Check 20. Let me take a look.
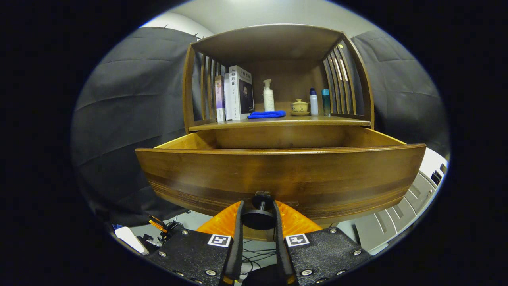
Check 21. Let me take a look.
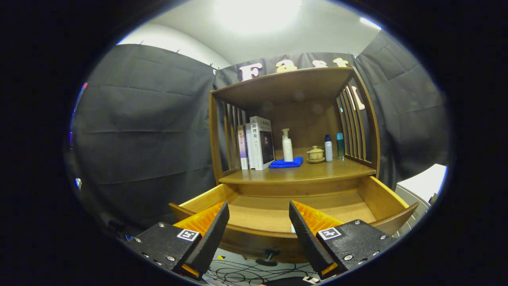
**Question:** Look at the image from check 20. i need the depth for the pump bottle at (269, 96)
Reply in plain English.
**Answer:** About 50.6 cm from the camera.

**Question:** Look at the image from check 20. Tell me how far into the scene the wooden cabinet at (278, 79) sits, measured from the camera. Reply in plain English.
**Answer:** The depth is 56.5 cm.

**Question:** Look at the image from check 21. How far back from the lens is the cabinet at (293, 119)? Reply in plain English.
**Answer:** 67.6 cm, roughly.

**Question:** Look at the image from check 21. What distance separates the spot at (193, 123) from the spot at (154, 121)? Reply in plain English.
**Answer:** I get 36.9 cm.

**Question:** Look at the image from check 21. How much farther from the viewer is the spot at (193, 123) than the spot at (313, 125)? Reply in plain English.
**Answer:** Approximately 37.4 cm.

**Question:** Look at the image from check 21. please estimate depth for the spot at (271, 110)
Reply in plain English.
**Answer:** About 72.0 cm from the camera.

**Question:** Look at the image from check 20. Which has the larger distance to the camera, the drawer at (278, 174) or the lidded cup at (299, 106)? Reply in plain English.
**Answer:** Farther: the lidded cup

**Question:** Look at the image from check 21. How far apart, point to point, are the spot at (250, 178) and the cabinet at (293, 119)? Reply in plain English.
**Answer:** That's roughly 44.5 cm.

